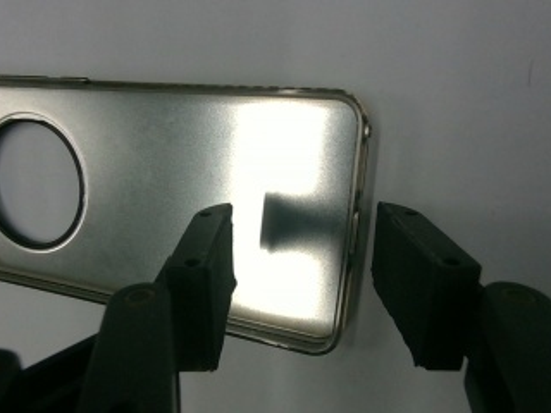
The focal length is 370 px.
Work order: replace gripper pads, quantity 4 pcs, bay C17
Q1. Looking at this photo, is the phone case at pixel 150,197 farther from the camera than pixel 464,255? Return a boolean.
A1. True

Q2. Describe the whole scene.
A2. A metallic-looking phone case lies on a plain, light grey surface and runs off the left edge of the picture. Two black gripper fingers reach in from the bottom, one over the case and the other just beyond its right end. Bright light reflects off the case, with a dark patch in the middle of the glare.

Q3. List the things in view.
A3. A phone case, two black gripper fingers and a pale surface.

Q4. Pixel 510,302 — depth? (Unit: cm) No need to be exact. Tell me briefly.
A4. 6 cm from the camera.

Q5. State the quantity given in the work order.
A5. 4 pcs

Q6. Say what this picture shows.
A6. A shiny, silvery phone case with a round hole lies on a pale surface, with dark gripper fingers in front of it.

